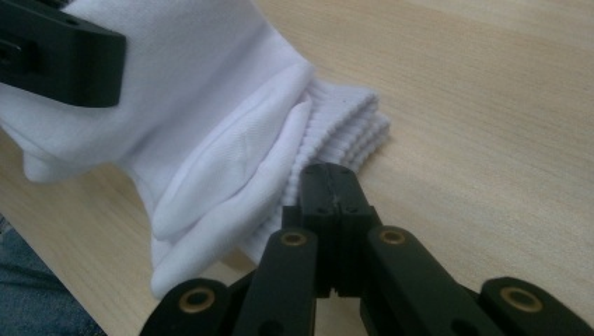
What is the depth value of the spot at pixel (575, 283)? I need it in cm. ~9.4 centimetres
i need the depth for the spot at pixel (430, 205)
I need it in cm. ~11.1 centimetres
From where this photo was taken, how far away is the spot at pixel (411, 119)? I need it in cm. ~12.1 centimetres
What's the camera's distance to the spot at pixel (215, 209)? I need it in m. ~0.088 metres
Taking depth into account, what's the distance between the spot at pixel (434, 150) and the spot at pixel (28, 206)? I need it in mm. ~204 millimetres
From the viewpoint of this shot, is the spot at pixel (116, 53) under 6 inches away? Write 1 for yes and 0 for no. 1
